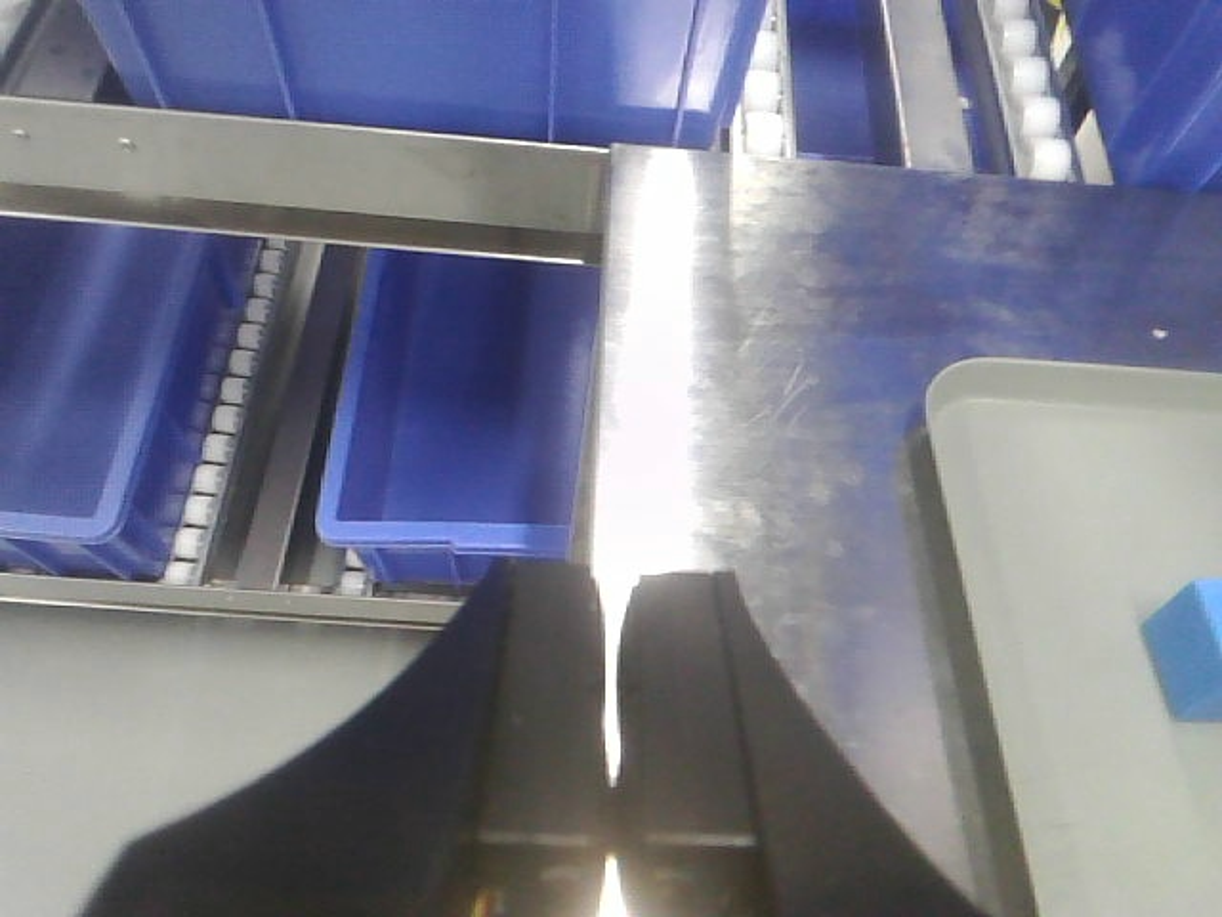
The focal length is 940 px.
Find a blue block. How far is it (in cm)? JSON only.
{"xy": [1180, 631], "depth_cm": 30.9}
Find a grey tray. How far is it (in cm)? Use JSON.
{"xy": [1079, 472], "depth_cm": 37.1}
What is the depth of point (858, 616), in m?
0.33
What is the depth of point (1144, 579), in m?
0.34
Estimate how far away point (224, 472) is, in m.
0.98
